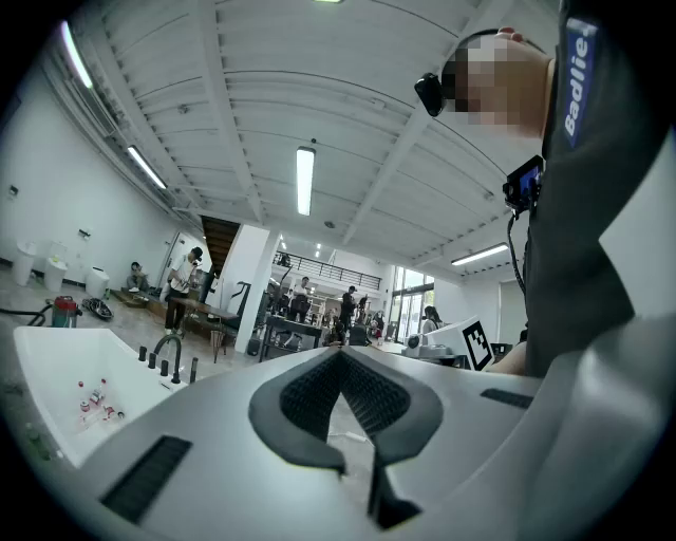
- spatial distance the surface at <421, 301> to the surface at <248, 196>: 6.2 metres.
- spatial distance the surface at <230, 256> to the surface at <266, 223>: 1.1 metres.
- spatial distance the surface at <454, 301> to the surface at <246, 310>: 5.8 metres.
- range to the surface at <421, 301>: 5.5 metres.
- the surface at <393, 150> distance from viewpoint: 1.4 metres.
- closest to lens, the surface at <246, 310> or the surface at <248, 196>: The surface at <248, 196>.
